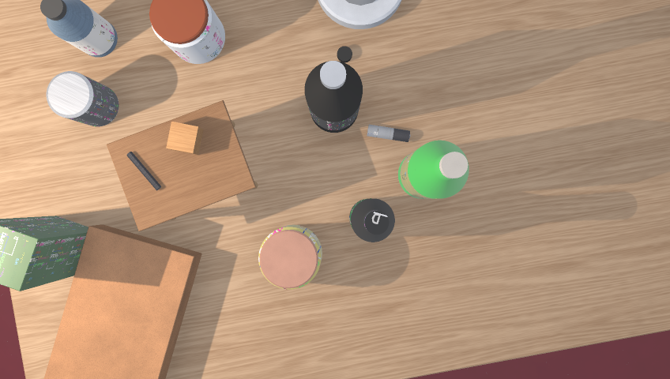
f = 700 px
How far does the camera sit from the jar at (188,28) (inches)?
37.4 inches
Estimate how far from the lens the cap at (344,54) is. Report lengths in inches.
42.4 inches
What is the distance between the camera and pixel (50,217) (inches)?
41.4 inches
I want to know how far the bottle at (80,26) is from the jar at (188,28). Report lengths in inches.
6.0 inches
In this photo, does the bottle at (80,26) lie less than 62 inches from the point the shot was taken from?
yes
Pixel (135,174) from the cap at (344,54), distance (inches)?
14.5 inches
